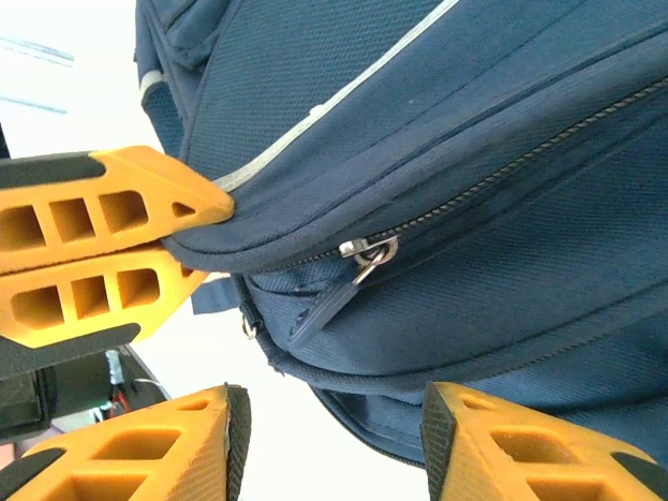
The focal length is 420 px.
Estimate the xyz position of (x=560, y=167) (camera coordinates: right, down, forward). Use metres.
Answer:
(0.047, -0.017, 0.088)

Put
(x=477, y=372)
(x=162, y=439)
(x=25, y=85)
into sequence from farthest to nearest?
(x=25, y=85) > (x=477, y=372) > (x=162, y=439)

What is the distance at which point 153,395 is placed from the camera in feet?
1.317

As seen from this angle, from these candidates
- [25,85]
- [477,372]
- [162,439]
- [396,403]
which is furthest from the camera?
[25,85]

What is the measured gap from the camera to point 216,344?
338 mm

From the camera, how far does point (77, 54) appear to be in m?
0.532

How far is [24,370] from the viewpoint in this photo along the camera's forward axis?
0.357ft

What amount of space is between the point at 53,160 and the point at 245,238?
50 millimetres

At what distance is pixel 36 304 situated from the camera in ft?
0.357

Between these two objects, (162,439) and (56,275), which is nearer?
(162,439)

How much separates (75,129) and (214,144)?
500 mm

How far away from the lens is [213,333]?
33.9cm

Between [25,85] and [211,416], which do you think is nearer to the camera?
[211,416]

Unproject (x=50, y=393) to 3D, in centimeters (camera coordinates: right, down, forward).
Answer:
(-26.1, 13.1, 38.5)

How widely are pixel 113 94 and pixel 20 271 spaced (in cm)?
43.3

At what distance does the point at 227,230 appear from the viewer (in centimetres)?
11.4

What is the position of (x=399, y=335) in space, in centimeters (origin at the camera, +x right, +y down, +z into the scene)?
(1.7, 2.2, 11.0)

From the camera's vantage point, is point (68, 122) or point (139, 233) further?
point (68, 122)

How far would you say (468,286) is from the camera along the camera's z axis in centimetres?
10.0

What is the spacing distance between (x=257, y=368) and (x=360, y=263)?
0.737 feet

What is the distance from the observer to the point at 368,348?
0.113 m

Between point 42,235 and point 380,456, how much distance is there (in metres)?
0.203

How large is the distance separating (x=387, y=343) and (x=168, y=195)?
0.071 m
